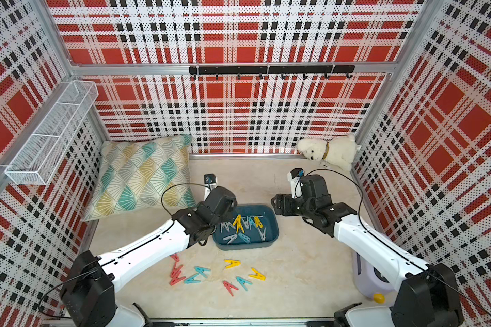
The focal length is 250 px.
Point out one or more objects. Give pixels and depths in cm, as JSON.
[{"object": "grey clothespin", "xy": [263, 234], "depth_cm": 95.3}, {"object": "yellow clothespin", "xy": [257, 274], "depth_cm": 86.8}, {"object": "red clothespin", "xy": [229, 287], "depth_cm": 84.4}, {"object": "white plush dog toy", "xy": [341, 151], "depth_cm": 115.8}, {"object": "white wire mesh shelf", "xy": [35, 162], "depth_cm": 70.1}, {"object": "yellow clothespin", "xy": [233, 263], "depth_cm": 88.7}]
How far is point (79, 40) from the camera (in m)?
0.850
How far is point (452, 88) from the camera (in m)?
0.729
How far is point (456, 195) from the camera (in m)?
0.715
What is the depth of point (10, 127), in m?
0.674
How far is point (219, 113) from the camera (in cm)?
111.6
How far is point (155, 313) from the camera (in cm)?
80.8
